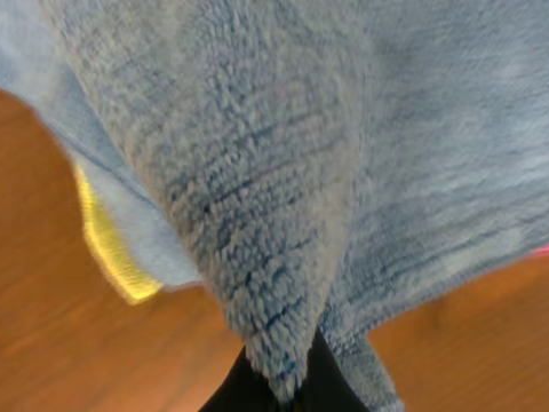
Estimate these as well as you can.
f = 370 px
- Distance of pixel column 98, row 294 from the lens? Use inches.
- Around 7.3 in.
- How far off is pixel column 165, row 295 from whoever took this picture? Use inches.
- Around 7.2 in.
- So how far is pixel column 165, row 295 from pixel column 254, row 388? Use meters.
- Around 0.132 m.
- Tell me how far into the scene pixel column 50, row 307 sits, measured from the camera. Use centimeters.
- Around 18.8 cm.
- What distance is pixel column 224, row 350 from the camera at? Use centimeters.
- Around 17.7 cm.
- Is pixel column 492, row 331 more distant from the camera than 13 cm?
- Yes.
